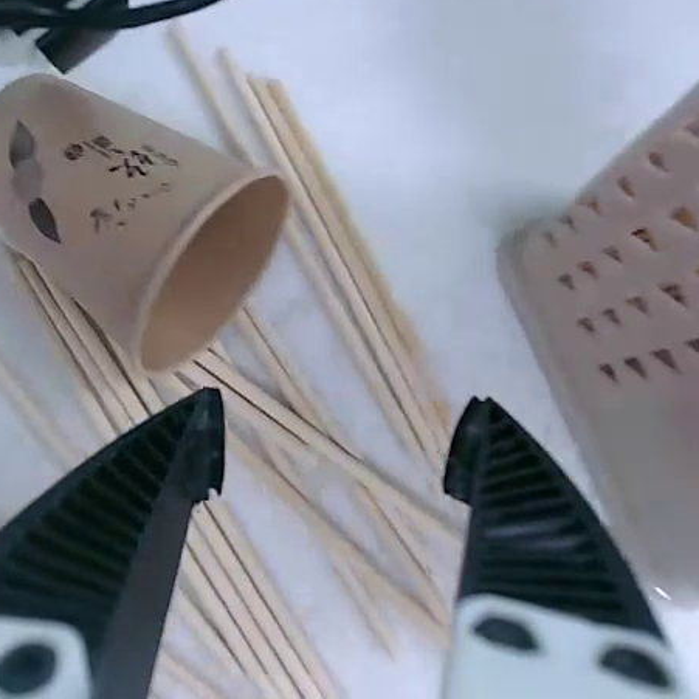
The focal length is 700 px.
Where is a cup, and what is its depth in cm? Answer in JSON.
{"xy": [121, 213], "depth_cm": 17.8}
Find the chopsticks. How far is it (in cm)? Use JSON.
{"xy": [284, 434], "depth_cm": 24.7}
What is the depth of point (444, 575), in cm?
24.0
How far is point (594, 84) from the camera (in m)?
0.283
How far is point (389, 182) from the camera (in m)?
0.270
